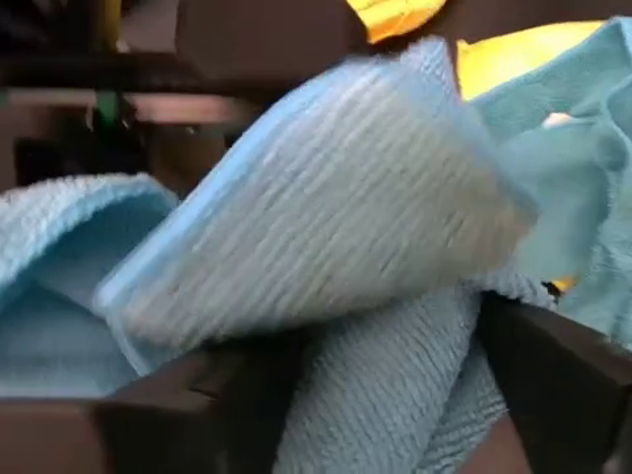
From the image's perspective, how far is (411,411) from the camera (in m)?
0.090

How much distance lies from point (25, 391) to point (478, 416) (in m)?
0.104

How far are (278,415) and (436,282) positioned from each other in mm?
43

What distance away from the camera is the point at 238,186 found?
71 mm

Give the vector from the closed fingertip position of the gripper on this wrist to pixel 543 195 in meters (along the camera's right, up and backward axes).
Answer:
(0.110, 0.044, -0.124)

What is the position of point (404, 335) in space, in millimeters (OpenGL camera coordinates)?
(19, -21, -89)

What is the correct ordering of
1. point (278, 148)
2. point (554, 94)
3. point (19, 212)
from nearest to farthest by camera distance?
point (278, 148), point (19, 212), point (554, 94)

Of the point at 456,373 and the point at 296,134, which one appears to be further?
the point at 456,373

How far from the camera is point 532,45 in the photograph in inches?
11.06

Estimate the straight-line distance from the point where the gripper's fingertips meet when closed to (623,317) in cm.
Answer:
16.2

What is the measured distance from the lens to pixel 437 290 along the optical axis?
3.46 inches

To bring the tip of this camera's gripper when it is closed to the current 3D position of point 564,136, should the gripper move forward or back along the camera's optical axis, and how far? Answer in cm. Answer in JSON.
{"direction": "forward", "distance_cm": 12.0}

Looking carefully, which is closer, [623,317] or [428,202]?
[428,202]

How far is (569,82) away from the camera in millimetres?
255

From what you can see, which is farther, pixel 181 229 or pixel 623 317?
pixel 623 317

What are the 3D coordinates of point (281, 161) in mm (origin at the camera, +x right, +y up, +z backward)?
(-6, 12, -71)

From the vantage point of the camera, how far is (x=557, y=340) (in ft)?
0.232

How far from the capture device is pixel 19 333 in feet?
0.315

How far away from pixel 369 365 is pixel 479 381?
0.034 meters

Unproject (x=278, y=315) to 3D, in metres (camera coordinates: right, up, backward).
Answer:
(-0.006, -0.014, -0.076)

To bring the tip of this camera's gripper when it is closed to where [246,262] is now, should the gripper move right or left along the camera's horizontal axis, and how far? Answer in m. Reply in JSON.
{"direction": "left", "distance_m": 0.031}

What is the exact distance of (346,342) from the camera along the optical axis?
90 millimetres

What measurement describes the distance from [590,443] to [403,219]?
46 millimetres

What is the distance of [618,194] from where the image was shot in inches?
7.86

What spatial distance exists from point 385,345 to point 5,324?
81mm

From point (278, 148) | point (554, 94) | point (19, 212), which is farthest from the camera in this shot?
point (554, 94)
